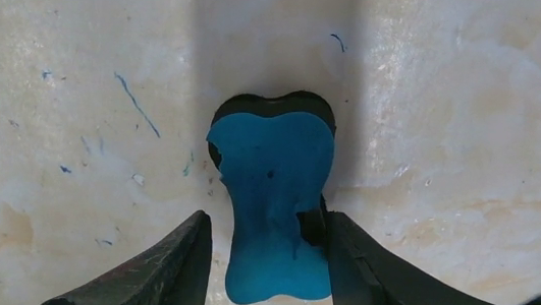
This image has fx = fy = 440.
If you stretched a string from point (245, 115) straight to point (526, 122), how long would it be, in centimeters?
Roughly 9.0cm

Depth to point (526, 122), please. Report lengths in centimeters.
Roughly 13.8cm

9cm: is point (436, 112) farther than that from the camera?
Yes

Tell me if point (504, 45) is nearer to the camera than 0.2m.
Yes

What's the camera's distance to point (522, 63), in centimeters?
Roughly 12.9cm

